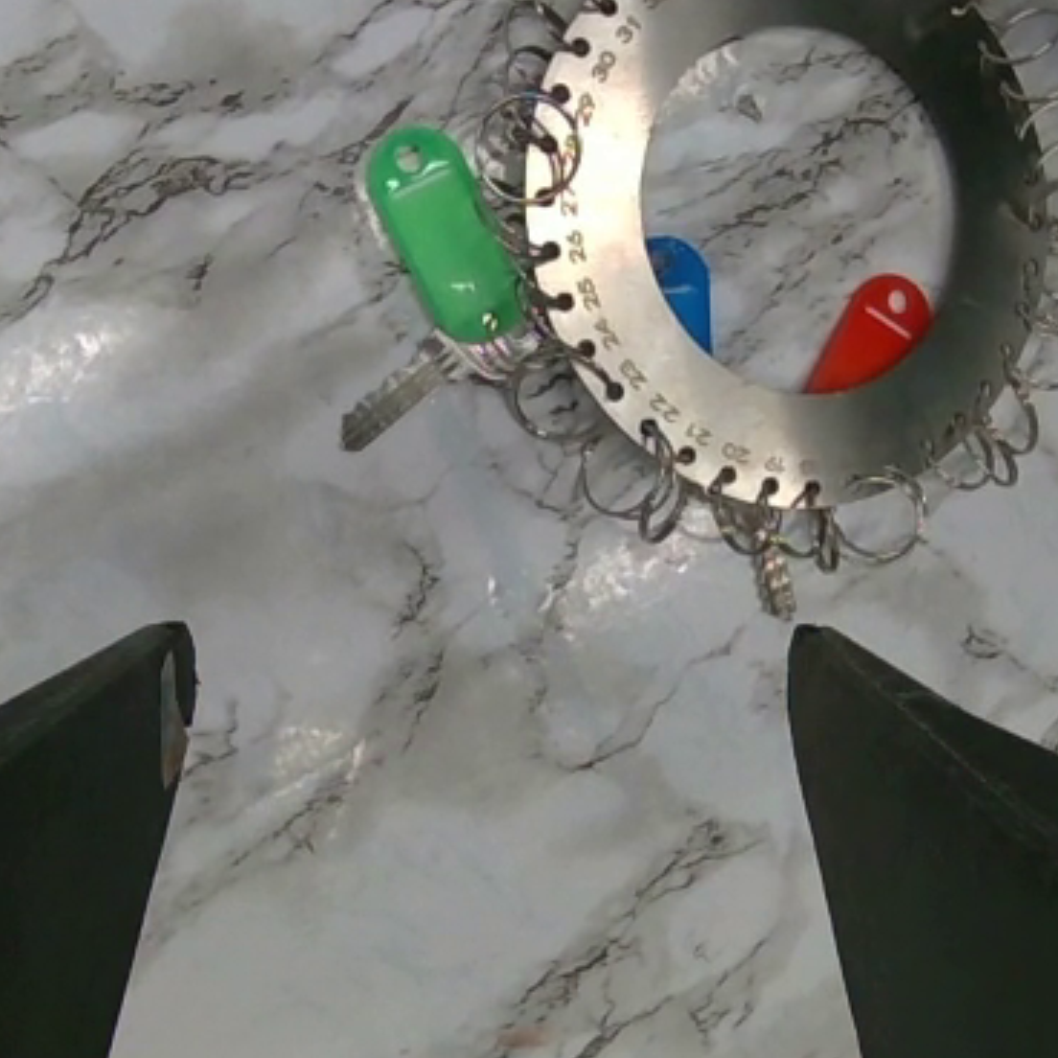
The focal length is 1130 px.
Judging from the image, the red-headed key at (886, 317) is about 3.2 centimeters long.
The distance from the red-headed key at (886, 317) to the blue key at (682, 274) is 5.7 centimeters.
A gripper closing on the red-headed key at (886, 317) needs an opening of about 1.8 centimeters.
The depth of the blue key at (682, 274) is 25.9 centimeters.
